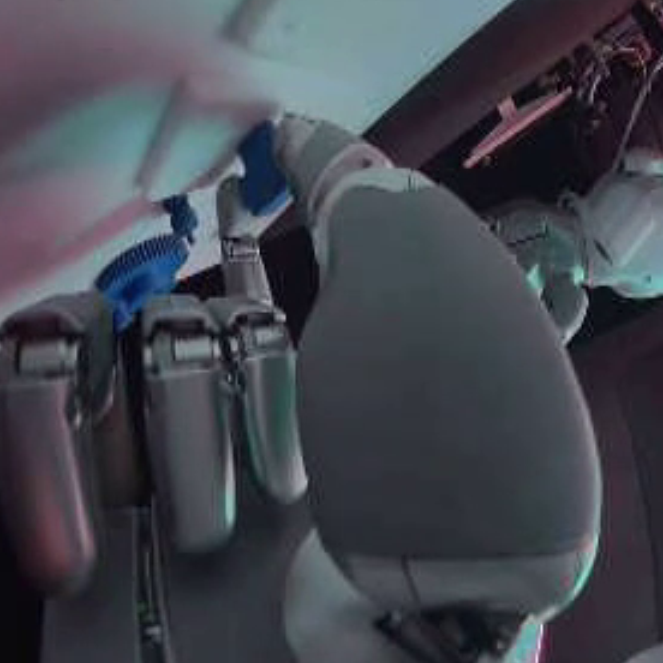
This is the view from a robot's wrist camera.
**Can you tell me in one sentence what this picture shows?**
A close-up of a grey robotic hand with jointed fingers beside some blue ridged parts and a blurry pale surface, with more pale machinery in the dark background.

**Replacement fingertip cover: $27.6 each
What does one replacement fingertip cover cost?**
$27.6 each

**Give the range difference of pixel x=371, y=90 relative to pixel x=291, y=94. (in centimeters)**
4.0 cm

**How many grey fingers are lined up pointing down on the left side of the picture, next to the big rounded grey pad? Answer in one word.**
Three

**Is pixel x=227, y=142 nearer than 21 cm to the camera or not?**
yes

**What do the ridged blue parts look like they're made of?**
Plastic, by the look of it.

**Which sits further from the lens, pixel x=176, y=121 or the point located at x=145, y=272?**
the point located at x=145, y=272

